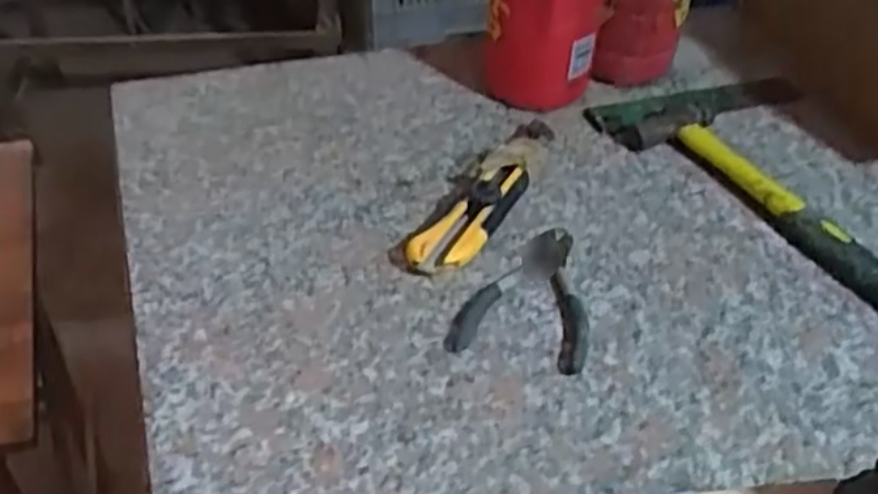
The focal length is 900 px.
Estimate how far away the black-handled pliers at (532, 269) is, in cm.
60.6
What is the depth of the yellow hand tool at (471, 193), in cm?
65.9
